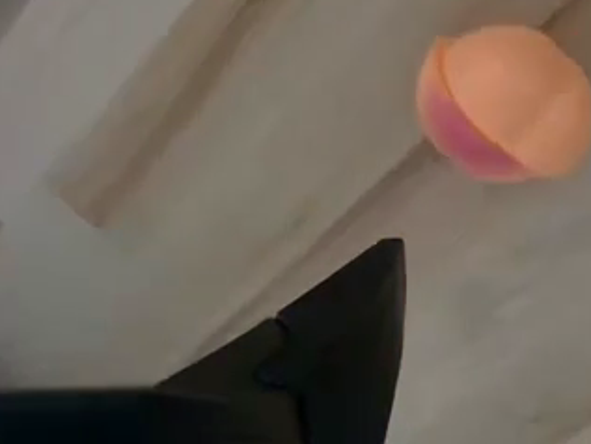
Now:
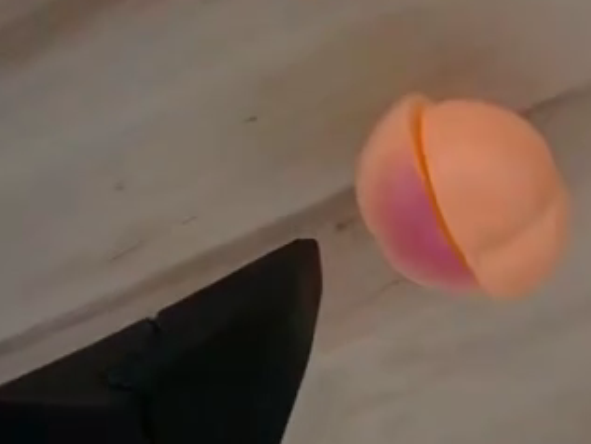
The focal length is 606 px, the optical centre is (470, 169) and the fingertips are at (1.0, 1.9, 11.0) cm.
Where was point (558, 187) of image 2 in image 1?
[572, 72]
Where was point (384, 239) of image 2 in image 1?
[448, 154]
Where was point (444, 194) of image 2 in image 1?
[470, 106]
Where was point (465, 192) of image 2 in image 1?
[485, 99]
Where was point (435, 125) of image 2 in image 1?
[452, 57]
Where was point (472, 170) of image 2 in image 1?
[484, 82]
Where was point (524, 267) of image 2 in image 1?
[559, 145]
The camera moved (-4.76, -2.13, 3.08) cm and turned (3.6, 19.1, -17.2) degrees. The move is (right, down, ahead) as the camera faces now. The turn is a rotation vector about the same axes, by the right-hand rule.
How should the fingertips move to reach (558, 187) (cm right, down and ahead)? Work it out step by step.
Same point in image 1: (572, 72)
Lens distortion: small
Corrected for the turn = (572, 72) rotated by (-3.6, -19.1, 17.2) degrees = (389, 115)
Parallax in x = 389 - 558 = -169 px
Pixels from centre = 389 - 470 = -81 px
Depth = (focal length * move right - pixels from centre * move ahead) / parallax = (606 * (-4.76) - (-81) * 3.08) / (-169) = (-2884.56 - (-249.48)) / (-169) = -2635.08 / (-169) = 15.6 cm
Right of the camera = (x - centre x) * depth / focal length = (558 - 470) * 15.6 / 606 = 2.3 cm
Down from the camera = (y - centre y) * depth / focal length = (187 - 169) * 15.6 / 606 = 0.5 cm
Offset = (right, down, depth) - fingertips = (2.3, 0.5, 15.6) - (1.0, 1.9, 11.0) = (1.3, -1.4, 4.6) cm
Between the fingers? no
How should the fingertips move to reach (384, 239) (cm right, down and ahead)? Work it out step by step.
Same point in image 1: (448, 154)
Lens distortion: small
Corrected for the turn = (448, 154) rotated by (-3.6, -19.1, 17.2) degrees = (238, 154)
Parallax in x = 238 - 384 = -146 px
Pixels from centre = 238 - 470 = -232 px
Depth = (focal length * move right - pixels from centre * move ahead) / parallax = (606 * (-4.76) - (-232) * 3.08) / (-146) = (-2884.56 - (-714.56)) / (-146) = -2170 / (-146) = 14.9 cm
Right of the camera = (x - centre x) * depth / focal length = (384 - 470) * 14.9 / 606 = -2.1 cm
Down from the camera = (y - centre y) * depth / focal length = (239 - 169) * 14.9 / 606 = 1.7 cm
Offset = (right, down, depth) - fingertips = (-2.1, 1.7, 14.9) - (1.0, 1.9, 11.0) = (-3.1, -0.2, 3.9) cm
Between the fingers? no
